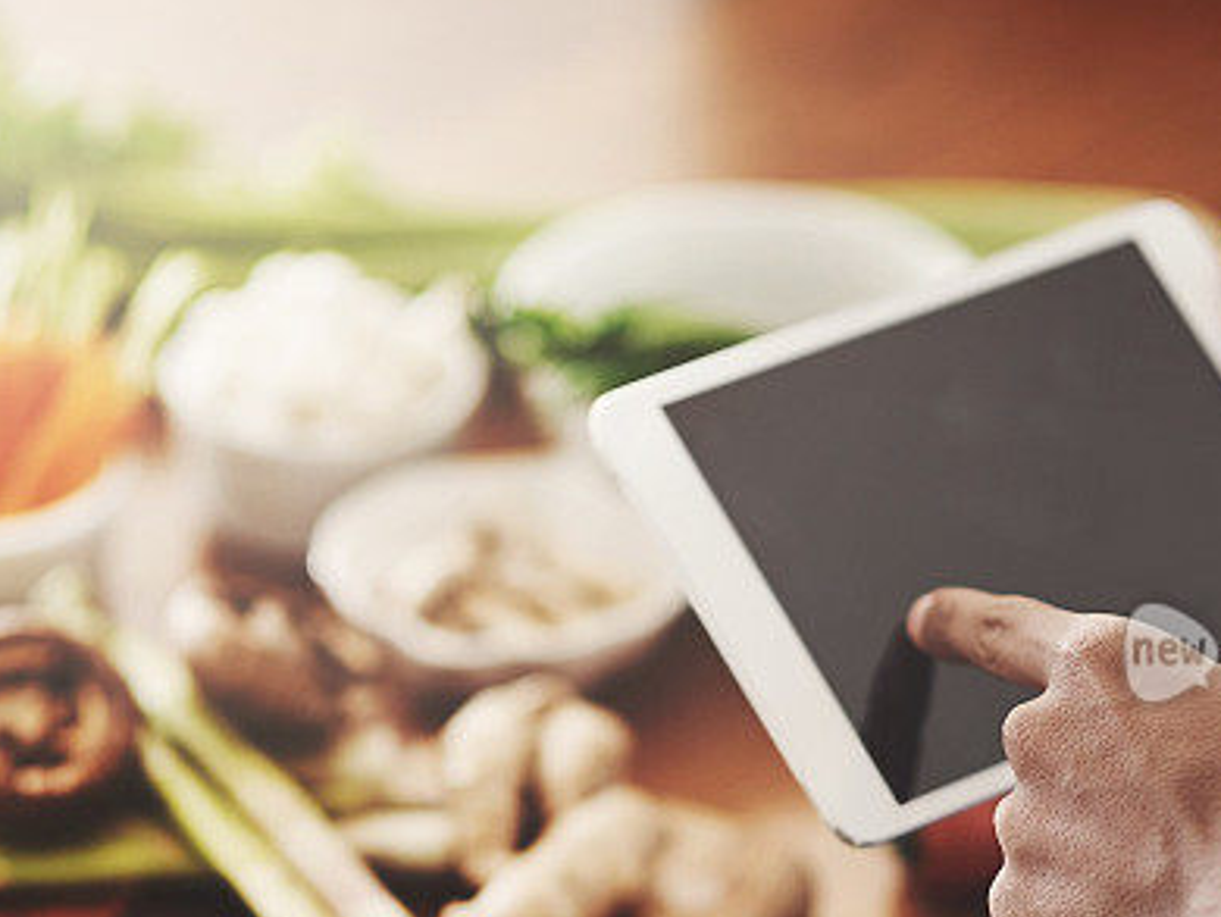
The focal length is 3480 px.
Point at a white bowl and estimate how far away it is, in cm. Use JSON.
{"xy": [731, 251], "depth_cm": 115.2}
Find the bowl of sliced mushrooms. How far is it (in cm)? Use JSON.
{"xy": [496, 571], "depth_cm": 104.2}
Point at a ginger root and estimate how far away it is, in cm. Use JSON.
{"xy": [540, 909], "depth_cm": 94.0}
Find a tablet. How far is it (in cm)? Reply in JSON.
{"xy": [1000, 496], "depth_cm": 88.0}
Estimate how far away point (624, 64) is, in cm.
134.3
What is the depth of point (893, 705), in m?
0.85
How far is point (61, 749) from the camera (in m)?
0.98
